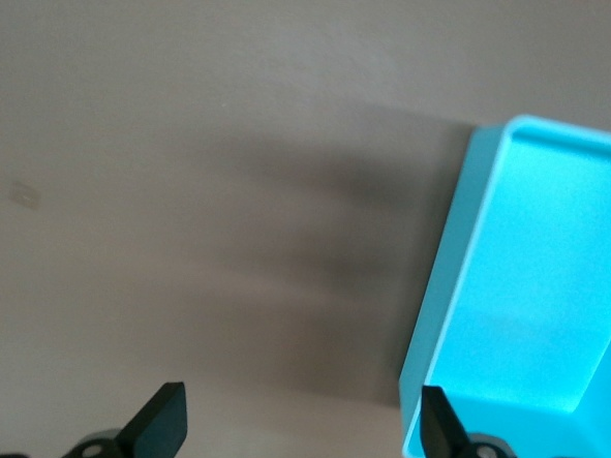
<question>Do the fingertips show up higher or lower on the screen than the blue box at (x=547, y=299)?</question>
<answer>lower</answer>
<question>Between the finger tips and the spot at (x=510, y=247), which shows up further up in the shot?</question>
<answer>the spot at (x=510, y=247)</answer>
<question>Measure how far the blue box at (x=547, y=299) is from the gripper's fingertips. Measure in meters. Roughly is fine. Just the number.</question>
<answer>0.36</answer>
